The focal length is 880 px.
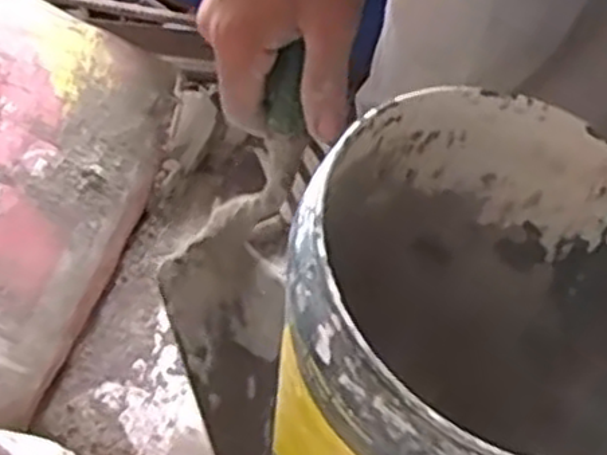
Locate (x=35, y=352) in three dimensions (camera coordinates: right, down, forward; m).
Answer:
(-0.252, 0.117, 0.830)

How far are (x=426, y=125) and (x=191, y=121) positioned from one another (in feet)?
1.237

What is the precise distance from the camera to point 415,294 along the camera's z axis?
33.42 inches

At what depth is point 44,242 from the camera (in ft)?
2.829

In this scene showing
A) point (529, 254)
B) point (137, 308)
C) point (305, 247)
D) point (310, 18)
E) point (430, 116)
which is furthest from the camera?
point (137, 308)

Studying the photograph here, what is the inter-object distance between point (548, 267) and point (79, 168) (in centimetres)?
47.2

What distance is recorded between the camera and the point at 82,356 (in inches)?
34.99

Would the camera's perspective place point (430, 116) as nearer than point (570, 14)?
Yes

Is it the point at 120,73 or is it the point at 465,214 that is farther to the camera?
the point at 120,73

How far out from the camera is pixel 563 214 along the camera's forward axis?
74.9 cm

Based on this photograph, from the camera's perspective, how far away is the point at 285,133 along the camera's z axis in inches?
18.19

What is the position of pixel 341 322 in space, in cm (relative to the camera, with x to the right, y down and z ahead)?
(2.3, 5.8, 54.0)

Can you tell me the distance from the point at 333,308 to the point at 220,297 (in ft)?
0.298

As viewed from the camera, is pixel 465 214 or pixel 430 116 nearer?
pixel 430 116

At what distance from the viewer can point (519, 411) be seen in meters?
0.809

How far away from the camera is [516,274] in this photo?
0.806 metres

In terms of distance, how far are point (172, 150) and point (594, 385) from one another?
0.505 metres

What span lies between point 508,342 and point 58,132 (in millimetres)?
495

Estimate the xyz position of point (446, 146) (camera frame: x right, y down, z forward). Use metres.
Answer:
(0.117, -0.066, 0.724)

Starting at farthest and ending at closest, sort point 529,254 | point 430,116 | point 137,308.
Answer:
point 137,308
point 529,254
point 430,116

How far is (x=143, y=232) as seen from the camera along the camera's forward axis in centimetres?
96.5

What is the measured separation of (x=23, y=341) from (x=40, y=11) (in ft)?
1.296

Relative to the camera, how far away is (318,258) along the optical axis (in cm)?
55.9
